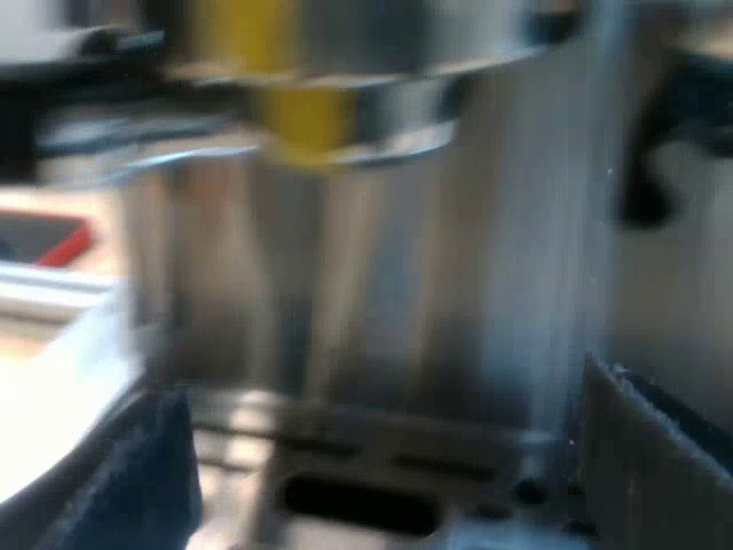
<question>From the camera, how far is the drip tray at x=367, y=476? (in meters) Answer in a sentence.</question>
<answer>Looking through the camera, the drip tray at x=367, y=476 is about 0.243 meters away.</answer>
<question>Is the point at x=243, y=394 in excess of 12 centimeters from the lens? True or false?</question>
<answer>True</answer>
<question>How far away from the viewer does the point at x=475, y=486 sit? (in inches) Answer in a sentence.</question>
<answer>Looking through the camera, the point at x=475, y=486 is about 9.4 inches away.</answer>
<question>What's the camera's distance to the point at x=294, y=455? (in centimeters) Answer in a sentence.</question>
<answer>The estimated depth of the point at x=294, y=455 from the camera is 25.1 centimeters.</answer>
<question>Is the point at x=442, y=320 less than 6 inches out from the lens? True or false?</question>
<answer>False</answer>
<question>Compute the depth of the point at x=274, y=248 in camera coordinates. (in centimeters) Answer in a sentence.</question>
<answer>Measured from the camera, the point at x=274, y=248 is 24.4 centimeters away.</answer>
